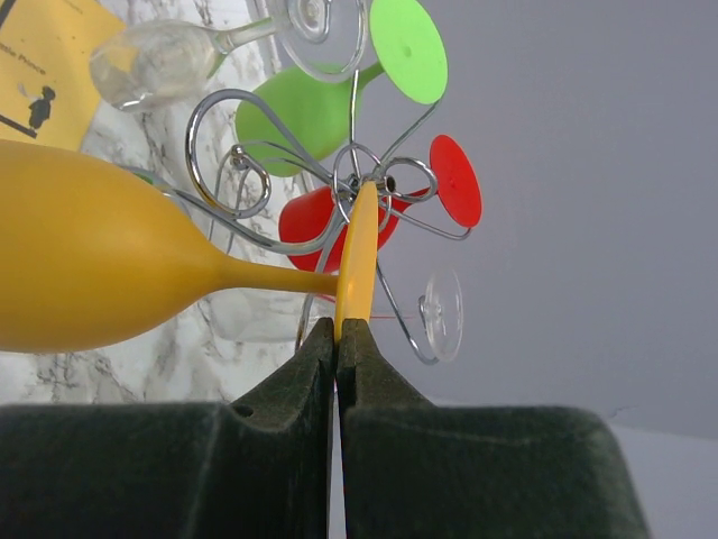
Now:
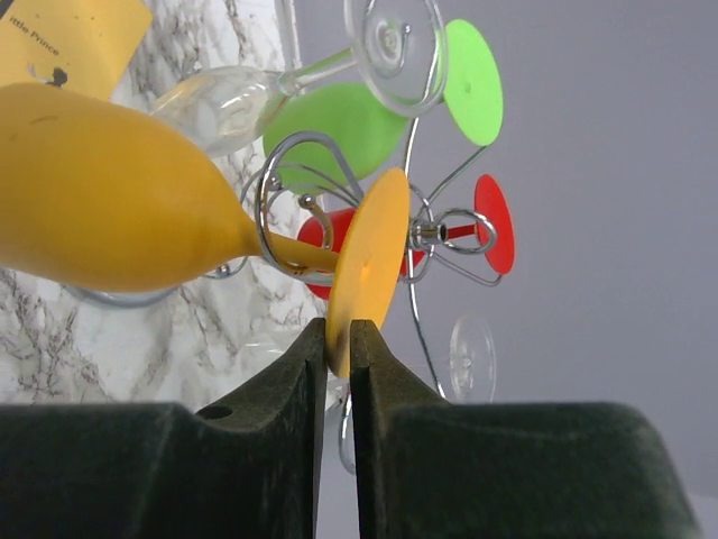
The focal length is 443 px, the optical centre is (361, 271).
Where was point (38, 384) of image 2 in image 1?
[56, 378]
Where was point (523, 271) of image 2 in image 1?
[511, 236]
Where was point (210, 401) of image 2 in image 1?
[224, 393]
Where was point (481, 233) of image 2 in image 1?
[440, 188]
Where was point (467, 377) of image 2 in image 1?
[440, 324]
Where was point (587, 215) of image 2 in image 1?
[564, 172]
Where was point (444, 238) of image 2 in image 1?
[393, 189]
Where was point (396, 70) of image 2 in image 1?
[321, 37]
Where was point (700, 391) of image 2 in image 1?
[696, 334]
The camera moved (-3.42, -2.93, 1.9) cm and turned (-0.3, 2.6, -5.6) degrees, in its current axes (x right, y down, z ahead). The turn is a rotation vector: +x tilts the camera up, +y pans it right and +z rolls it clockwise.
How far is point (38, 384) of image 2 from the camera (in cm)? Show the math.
In image 1: (56, 378)
Lens distortion: small
Corrected for the turn = (56, 378) rotated by (0.3, -2.6, 5.6) degrees = (16, 347)
Shift in y = 347 − 384 = -37 px
Pixels from centre = 347 − 271 = 76 px
Depth = (focal length × move down − pixels from centre × move ahead) ÷ shift = (443 × (-2.93) − 76 × 1.9) ÷ (-37) = (-1297.99 − 144.4) ÷ (-37) = -1442.39 ÷ (-37) = 39.0 cm
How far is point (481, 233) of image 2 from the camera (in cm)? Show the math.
In image 1: (440, 188)
Lens distortion: small
Corrected for the turn = (440, 188) rotated by (0.3, -2.6, 5.6) degrees = (427, 193)
Shift in x = 427 − 481 = -54 px
Pixels from centre = 427 − 361 = 66 px
Depth = (focal length × move right − pixels from centre × move ahead) ÷ shift = (443 × (-3.42) − 66 × 1.9) ÷ (-54) = (-1515.06 − 125.4) ÷ (-54) = -1640.46 ÷ (-54) = 30.4 cm
